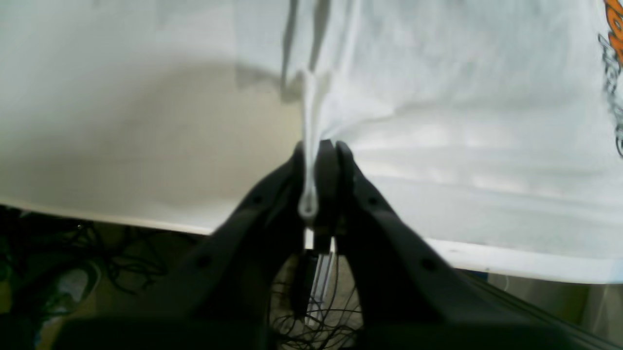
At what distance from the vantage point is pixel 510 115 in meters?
0.181

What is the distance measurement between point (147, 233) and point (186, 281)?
92.0 cm

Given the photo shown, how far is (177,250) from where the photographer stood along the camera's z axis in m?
0.842

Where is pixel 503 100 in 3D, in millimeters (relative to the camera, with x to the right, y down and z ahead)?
(127, -52, 179)

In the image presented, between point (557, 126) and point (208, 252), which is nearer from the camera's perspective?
point (208, 252)

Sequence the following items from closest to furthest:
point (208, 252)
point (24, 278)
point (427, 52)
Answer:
point (208, 252) → point (427, 52) → point (24, 278)

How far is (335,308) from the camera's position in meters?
1.012

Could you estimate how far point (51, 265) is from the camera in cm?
72.2

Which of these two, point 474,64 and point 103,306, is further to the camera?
point 103,306

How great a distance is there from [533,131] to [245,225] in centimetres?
21.1

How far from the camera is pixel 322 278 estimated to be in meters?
0.971

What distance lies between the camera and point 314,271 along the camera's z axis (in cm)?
94.8

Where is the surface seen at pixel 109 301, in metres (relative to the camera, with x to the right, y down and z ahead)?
(-0.640, 0.384, 0.809)

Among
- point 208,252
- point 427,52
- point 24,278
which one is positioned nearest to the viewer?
point 208,252

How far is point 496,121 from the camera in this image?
179mm

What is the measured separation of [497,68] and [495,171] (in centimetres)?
6.9

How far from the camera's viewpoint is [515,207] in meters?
0.187

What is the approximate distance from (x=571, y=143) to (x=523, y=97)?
2.14 inches

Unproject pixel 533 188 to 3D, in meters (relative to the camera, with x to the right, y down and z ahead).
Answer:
(0.156, 0.008, 0.188)

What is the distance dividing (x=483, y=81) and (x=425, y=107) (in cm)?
4.6

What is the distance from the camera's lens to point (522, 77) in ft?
0.588

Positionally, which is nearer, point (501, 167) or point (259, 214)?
point (259, 214)
